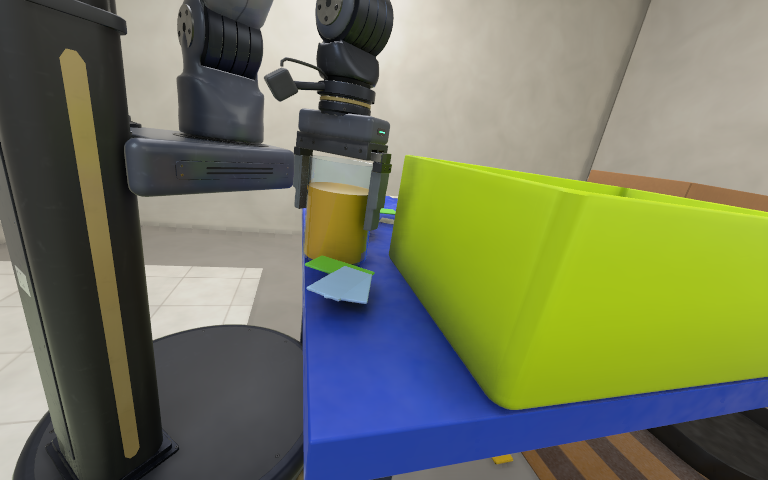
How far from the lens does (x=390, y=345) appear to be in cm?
24.7

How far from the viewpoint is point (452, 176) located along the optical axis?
26.7 centimetres

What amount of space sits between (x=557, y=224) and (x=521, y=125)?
10.407 ft

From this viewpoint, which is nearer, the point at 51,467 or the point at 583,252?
the point at 583,252

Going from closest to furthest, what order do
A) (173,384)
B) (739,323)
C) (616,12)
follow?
(739,323) → (173,384) → (616,12)

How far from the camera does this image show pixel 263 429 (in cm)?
64.2

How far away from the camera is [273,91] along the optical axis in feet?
0.97

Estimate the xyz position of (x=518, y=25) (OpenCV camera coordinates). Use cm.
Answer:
(116.1, -185.1, 254.3)

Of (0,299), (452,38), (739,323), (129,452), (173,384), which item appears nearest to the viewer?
(739,323)

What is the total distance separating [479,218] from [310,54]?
251.3 cm

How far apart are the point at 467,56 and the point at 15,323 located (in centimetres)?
318.0

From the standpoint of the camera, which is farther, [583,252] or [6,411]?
[6,411]

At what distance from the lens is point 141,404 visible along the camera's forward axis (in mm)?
499

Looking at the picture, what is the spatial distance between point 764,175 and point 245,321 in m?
3.33

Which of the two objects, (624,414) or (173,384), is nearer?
(624,414)

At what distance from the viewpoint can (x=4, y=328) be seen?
1.12 m

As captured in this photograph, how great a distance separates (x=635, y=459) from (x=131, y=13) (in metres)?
3.44

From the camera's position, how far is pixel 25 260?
1.202 ft

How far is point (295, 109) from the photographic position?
2.32 m

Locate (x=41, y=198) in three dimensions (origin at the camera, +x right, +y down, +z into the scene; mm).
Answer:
(-394, -48, 339)

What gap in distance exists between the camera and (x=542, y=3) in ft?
8.31

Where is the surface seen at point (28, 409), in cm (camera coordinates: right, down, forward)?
(-102.5, 48.9, 85.0)

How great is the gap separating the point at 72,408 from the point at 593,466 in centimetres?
133.0
